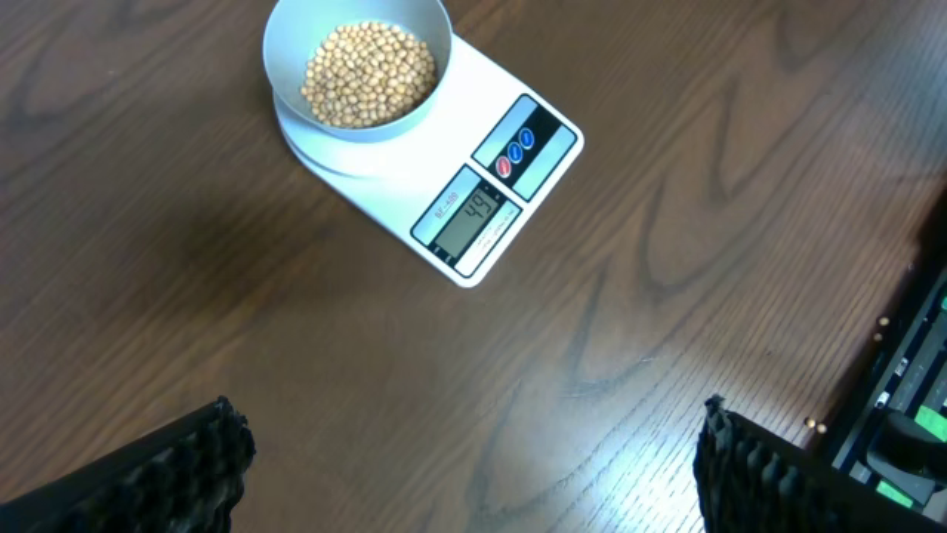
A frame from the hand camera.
How far must I push the gripper forward so the fingertips line up with the white scale at x=452, y=182, in cm? Reply in plain English. Something like 27.4 centimetres.
Sideways adjustment for the white scale at x=452, y=182, in cm? Reply in plain English. Estimate: 1.8 centimetres to the left.
Does the bowl at x=311, y=27 lie left or right of the jaws? Reply in plain English. I'm going with left.
Quick check: fingertips to the bowl at x=311, y=27, along the approach axis, how far, in cm? Reply in plain English. About 29.8 centimetres along the axis.
